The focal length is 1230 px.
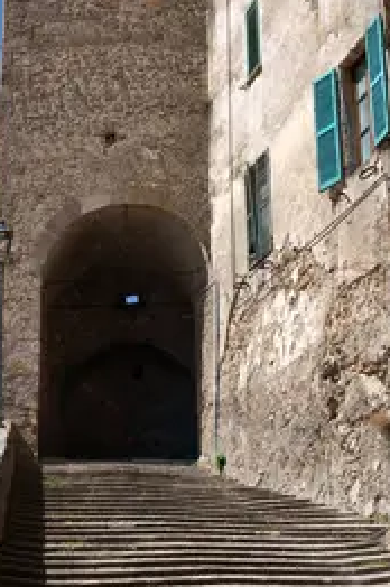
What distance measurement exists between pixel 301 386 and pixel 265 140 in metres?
3.97

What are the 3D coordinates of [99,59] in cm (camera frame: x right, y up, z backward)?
(-166, 408, -2115)

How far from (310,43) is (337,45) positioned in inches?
39.2

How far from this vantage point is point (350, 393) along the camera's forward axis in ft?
45.7

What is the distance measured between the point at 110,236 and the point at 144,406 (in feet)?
12.5

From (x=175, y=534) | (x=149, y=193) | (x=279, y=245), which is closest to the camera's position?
(x=175, y=534)

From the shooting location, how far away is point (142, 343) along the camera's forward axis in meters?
23.5

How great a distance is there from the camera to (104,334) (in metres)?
23.2

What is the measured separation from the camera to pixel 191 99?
822 inches

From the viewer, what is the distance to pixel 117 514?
40.1ft

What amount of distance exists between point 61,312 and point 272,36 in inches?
291

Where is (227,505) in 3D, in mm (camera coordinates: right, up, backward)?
(341, -2222, -13338)

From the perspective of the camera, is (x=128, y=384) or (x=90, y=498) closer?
(x=90, y=498)

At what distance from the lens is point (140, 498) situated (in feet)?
43.1

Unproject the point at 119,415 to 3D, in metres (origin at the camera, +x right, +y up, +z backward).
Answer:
(-1.42, -2.29, -23.62)

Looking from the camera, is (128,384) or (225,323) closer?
(225,323)

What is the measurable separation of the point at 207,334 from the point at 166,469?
311cm

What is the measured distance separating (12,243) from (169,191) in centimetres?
270

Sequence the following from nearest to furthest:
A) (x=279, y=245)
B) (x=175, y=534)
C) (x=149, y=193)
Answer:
(x=175, y=534) < (x=279, y=245) < (x=149, y=193)

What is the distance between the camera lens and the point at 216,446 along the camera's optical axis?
18.7m

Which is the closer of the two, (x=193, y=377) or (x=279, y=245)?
(x=279, y=245)

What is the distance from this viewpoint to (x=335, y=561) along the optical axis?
35.4ft

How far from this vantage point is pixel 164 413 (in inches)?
932
